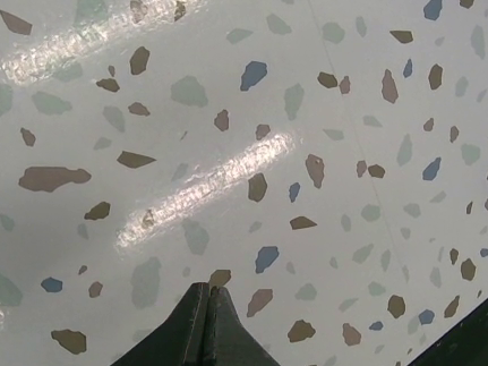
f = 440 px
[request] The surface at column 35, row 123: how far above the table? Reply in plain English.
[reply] It's 0.0 cm up.
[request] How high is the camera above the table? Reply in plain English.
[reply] It's 22.2 cm up.
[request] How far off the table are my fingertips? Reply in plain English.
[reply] The tips are 8.9 cm up.
